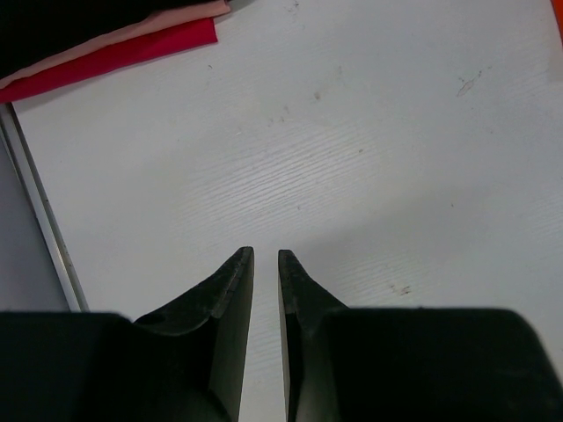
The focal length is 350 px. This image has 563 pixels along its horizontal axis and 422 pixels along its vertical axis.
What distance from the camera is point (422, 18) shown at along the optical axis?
297 millimetres

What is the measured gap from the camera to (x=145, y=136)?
1.055ft

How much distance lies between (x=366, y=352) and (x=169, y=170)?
12.34 inches

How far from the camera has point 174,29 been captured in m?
0.301

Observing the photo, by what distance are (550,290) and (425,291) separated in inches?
4.15

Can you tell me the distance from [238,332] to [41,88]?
34.4 cm

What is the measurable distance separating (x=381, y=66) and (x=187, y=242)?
23.6 cm

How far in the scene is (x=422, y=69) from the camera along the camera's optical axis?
11.75 inches

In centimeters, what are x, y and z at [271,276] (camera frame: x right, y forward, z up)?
(-0.6, 31.4, -5.5)

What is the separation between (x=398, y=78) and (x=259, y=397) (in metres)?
0.316

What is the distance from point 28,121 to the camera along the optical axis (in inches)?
13.03

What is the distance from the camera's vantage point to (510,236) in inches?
11.62

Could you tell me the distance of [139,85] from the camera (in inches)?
12.62

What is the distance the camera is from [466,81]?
295 millimetres

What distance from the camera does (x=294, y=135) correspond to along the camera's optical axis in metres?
0.309

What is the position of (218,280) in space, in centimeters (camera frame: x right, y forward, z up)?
(-1.8, 10.4, -1.9)

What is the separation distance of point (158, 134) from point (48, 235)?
0.157 meters

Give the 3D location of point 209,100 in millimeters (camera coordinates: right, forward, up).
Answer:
(-63, 315, 106)

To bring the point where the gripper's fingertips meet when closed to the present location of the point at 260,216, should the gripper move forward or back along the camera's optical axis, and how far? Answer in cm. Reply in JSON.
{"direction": "forward", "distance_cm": 16.4}

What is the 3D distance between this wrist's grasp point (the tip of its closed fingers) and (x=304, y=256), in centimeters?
16.5

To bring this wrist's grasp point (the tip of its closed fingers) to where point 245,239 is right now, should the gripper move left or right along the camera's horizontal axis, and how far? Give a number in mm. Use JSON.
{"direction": "left", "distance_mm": 24}

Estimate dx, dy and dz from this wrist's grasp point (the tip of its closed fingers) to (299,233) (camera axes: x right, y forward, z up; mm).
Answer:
(25, 162, 2)
